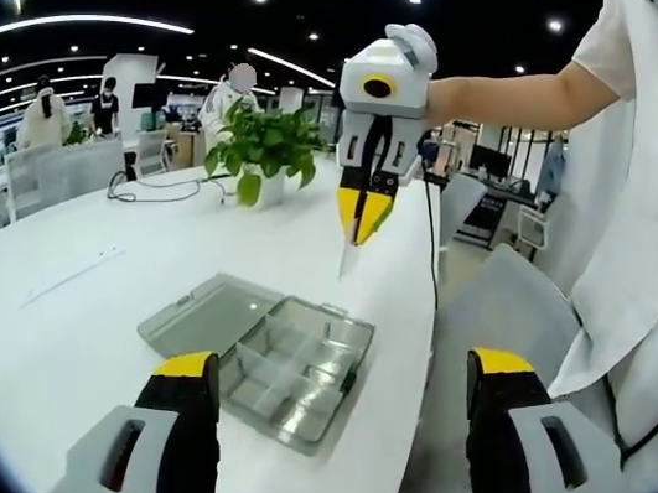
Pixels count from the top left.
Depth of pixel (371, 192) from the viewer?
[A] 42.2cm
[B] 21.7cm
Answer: [B]
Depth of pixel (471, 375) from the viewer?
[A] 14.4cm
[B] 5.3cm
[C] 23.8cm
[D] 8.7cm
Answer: [D]
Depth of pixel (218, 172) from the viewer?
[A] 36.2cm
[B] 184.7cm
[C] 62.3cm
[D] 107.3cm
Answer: [D]
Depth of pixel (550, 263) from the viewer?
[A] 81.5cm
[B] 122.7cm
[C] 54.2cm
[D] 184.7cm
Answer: [D]
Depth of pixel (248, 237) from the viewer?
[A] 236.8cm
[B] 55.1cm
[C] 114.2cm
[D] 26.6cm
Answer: [B]
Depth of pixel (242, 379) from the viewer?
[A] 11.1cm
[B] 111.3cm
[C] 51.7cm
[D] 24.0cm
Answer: [D]
